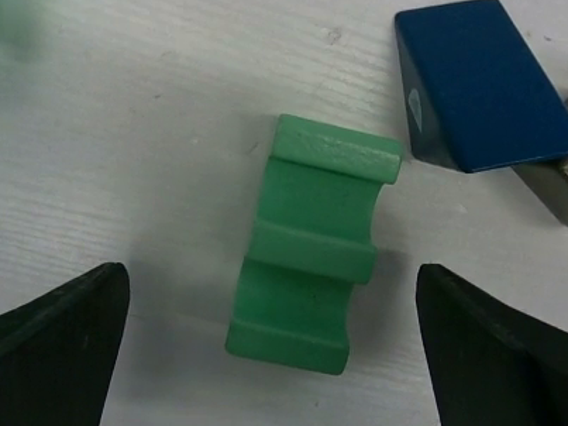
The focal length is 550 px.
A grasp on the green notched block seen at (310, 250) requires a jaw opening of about 2.9 cm.
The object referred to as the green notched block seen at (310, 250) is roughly 5.9 cm long.
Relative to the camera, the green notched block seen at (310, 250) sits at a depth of 13.0 cm.
